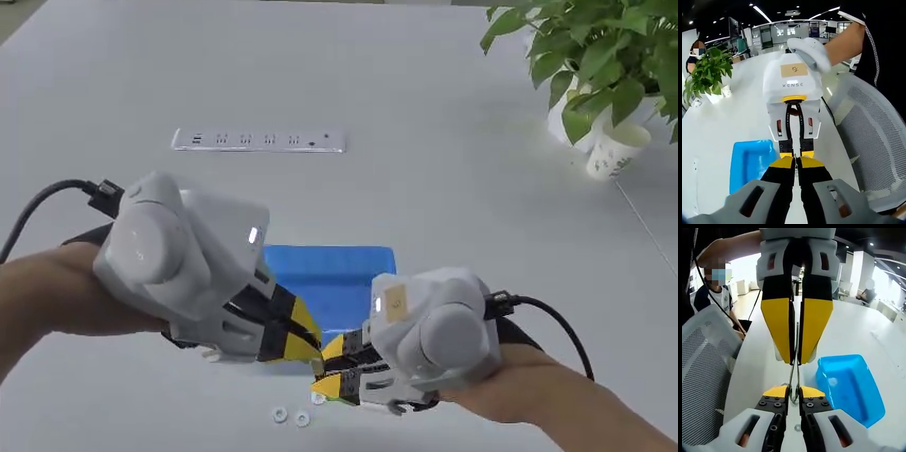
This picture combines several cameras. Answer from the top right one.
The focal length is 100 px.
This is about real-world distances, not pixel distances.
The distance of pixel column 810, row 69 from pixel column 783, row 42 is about 5.993 m.
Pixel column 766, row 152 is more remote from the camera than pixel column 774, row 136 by 0.112 m.
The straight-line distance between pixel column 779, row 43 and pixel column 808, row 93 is 6.024 m.
